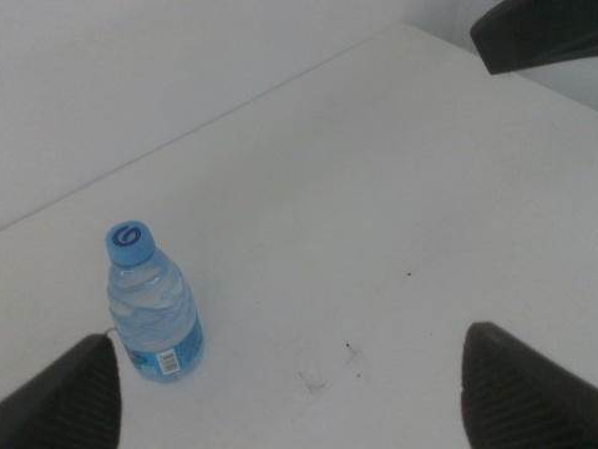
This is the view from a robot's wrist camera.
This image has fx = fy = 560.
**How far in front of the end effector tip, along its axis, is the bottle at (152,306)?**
Still 26.1 cm.

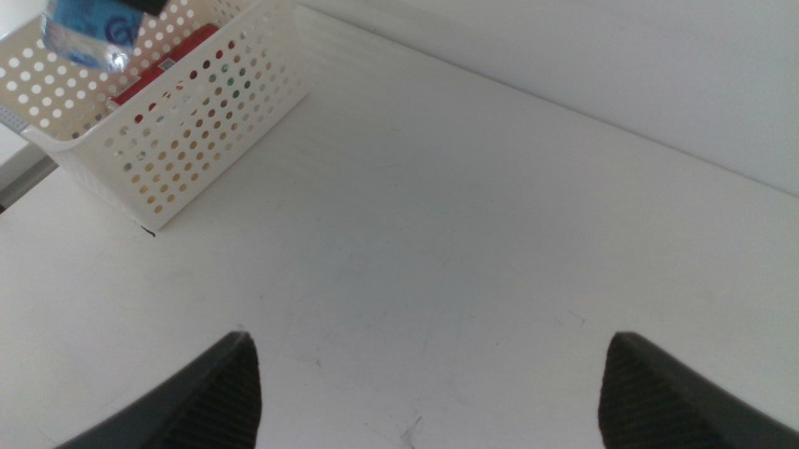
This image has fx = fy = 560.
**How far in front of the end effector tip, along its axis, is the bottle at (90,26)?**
Still 34.7 cm.

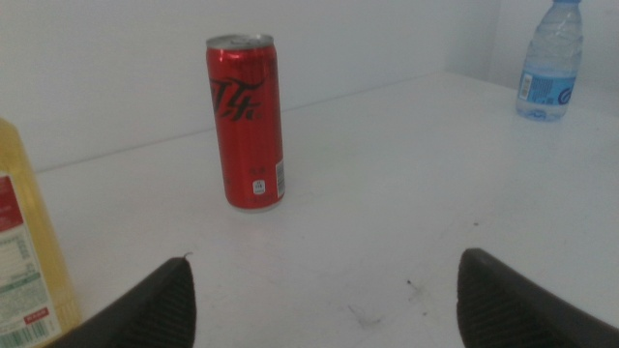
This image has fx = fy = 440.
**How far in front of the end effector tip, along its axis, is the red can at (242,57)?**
Still 24.0 cm.

